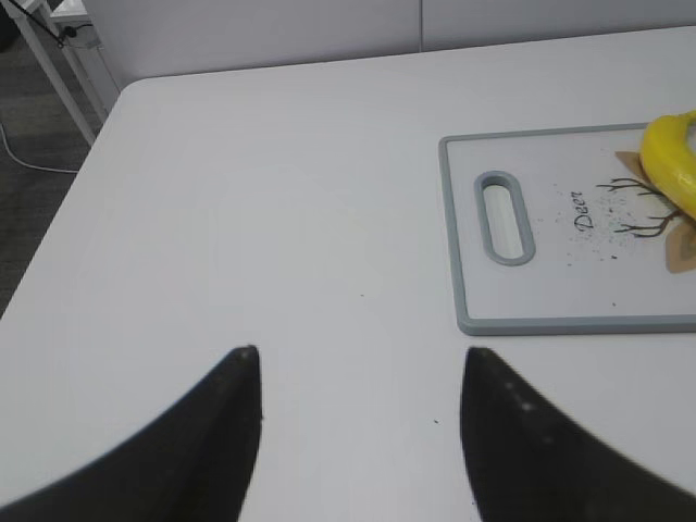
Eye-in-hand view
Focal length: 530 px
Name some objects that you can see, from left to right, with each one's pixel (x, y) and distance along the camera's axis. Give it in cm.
1. gray cutting board: [564, 266], 42.0 cm
2. yellow banana: [667, 159], 44.3 cm

